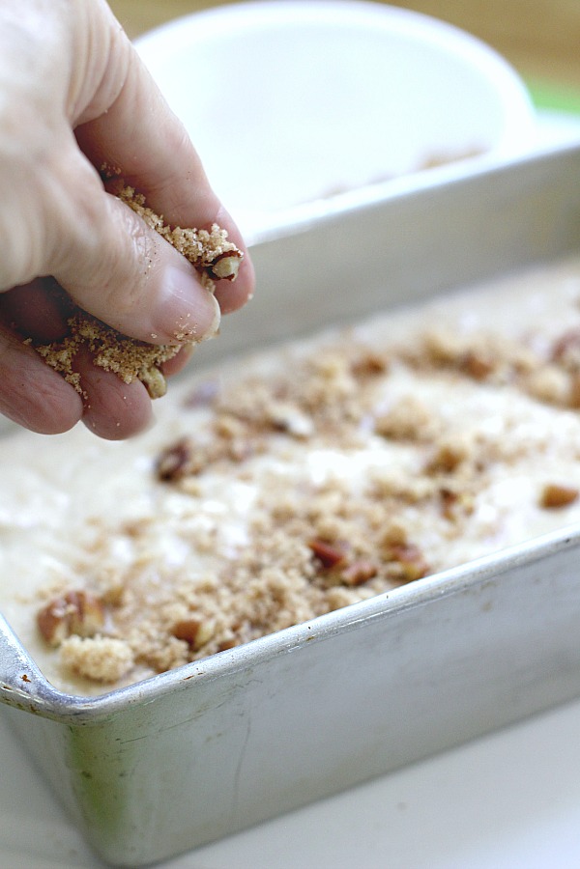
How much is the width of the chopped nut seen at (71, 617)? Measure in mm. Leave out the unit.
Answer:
10
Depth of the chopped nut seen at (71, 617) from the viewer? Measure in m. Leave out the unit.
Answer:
0.362
